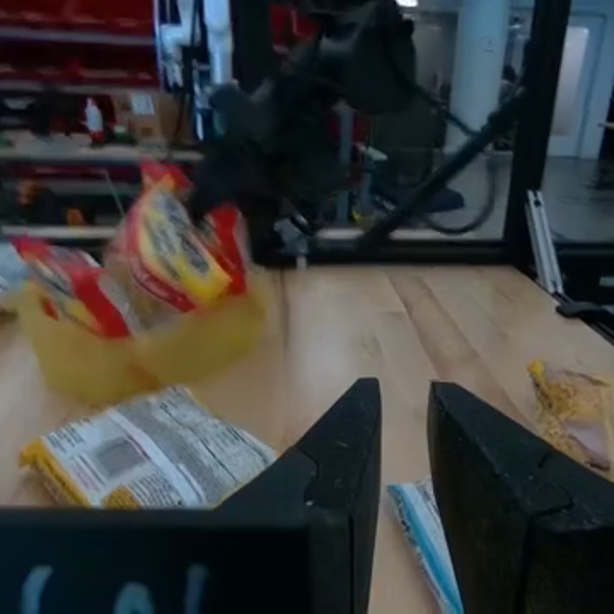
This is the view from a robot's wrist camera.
Would the gripper still be short of the yellow tray seen at (145, 348) after advancing 400 mm in the direction it points? (yes/no) no
Distance the end effector must still advance to draw level with the red-edged Maruchan packet seen at (169, 239)? Tell me briefly. 327 mm or so.
What side-to-side motion aligns the claw with the yellow tray seen at (145, 348)? Tell me briefly. Around 173 mm left.
left or right of the gripper, the red-edged Maruchan packet seen at (169, 239)? Tell me briefly. Left, I think.
